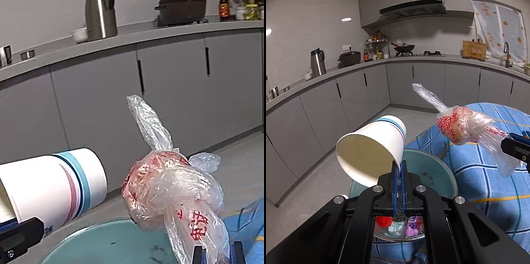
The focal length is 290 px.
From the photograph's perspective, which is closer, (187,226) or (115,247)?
(187,226)

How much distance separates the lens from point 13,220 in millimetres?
181

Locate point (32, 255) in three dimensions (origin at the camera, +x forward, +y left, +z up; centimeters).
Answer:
(121.9, 48.8, -53.2)

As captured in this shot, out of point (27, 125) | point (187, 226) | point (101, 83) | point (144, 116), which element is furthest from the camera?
point (101, 83)

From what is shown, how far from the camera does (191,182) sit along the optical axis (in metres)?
0.147

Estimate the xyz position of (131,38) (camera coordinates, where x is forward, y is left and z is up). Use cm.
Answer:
(125.0, 2.0, 41.0)

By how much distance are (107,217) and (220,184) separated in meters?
0.598

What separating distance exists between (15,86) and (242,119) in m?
1.312

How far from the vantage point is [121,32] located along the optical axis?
5.657 ft

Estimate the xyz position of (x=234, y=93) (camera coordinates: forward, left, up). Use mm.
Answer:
(1643, -593, 238)

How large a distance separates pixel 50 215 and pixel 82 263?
0.203 metres

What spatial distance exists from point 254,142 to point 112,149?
953mm

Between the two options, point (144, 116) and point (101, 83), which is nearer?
point (144, 116)

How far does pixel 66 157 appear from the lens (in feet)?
0.774

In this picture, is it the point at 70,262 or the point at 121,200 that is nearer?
the point at 70,262

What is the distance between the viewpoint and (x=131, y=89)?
1338 millimetres

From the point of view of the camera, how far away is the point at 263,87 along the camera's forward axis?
1732mm

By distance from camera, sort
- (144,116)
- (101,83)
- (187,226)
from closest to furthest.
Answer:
(187,226) → (144,116) → (101,83)

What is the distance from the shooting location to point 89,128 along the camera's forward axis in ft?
4.242

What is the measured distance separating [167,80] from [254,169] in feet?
2.219

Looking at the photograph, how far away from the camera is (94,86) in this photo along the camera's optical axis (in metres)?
1.250

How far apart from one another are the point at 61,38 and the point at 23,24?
257 mm

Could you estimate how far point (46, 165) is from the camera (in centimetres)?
21.9
